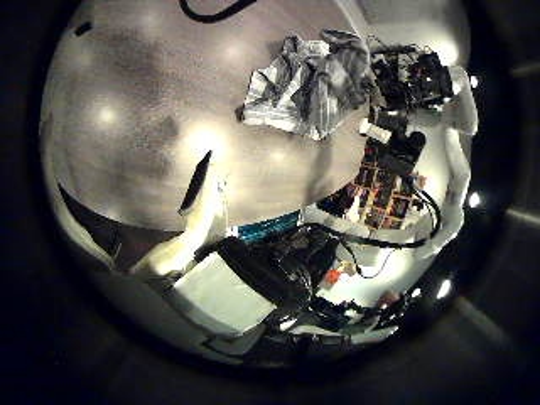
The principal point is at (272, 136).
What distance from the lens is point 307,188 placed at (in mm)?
417

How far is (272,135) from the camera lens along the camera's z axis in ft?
0.97

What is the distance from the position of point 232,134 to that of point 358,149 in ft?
2.93

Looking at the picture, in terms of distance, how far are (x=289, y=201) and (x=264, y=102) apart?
0.987 ft

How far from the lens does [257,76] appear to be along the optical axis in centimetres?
24.5

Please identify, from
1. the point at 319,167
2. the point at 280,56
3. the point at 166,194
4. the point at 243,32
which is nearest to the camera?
the point at 166,194

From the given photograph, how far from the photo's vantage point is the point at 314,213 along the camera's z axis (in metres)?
0.52

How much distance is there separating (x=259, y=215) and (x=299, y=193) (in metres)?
0.16

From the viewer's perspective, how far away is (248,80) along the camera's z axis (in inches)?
9.49

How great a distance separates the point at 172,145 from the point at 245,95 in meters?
0.16

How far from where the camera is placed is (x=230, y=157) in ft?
0.77

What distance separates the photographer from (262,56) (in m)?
0.25

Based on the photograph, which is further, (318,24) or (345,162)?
(345,162)

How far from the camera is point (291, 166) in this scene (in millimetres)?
347

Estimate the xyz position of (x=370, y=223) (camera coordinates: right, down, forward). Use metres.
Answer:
(1.817, 1.609, 1.654)

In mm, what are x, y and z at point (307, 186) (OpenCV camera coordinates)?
(124, 173, 415)

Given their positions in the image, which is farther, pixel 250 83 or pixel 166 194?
pixel 250 83

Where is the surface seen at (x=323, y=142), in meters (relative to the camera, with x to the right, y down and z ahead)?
(0.187, 0.022, 0.449)

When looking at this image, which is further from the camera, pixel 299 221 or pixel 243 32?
pixel 299 221

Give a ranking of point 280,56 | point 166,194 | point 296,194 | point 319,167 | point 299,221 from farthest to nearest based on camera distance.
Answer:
point 299,221 > point 319,167 > point 296,194 > point 280,56 > point 166,194

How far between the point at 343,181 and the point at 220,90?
2.470ft

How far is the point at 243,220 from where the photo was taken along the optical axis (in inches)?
10.45

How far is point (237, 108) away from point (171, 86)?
0.12 m
